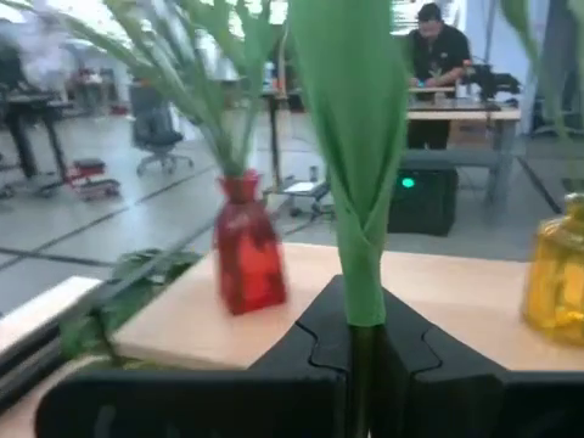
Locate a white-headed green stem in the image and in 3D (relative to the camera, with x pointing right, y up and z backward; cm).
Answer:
(352, 183), at (1.2, 0.7, -7.7)

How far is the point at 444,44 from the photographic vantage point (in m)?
2.905

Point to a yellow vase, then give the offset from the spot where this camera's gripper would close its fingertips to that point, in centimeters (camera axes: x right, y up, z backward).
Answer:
(580, 282), offset (17.0, -2.2, -13.4)

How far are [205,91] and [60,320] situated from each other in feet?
1.470

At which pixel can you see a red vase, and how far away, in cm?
(248, 258), 31.9 cm

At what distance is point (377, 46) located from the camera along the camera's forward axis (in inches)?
2.79

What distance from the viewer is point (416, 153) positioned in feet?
9.041

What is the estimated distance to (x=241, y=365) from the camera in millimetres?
269

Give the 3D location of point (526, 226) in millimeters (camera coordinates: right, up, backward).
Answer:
(1716, -58, -2786)

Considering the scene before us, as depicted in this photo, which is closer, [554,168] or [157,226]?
[157,226]

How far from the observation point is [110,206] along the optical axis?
367.1cm

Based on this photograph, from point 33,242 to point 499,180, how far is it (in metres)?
3.487

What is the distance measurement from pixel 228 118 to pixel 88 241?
3.075m

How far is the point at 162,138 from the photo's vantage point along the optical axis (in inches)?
185.03

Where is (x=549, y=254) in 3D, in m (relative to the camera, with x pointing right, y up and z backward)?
(0.173, -0.024, -0.254)

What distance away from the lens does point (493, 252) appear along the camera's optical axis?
247.3cm

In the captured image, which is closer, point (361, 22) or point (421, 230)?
point (361, 22)

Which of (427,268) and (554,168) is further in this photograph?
(554,168)

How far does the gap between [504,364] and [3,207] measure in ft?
14.880

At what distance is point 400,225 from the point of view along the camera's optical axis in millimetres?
2846
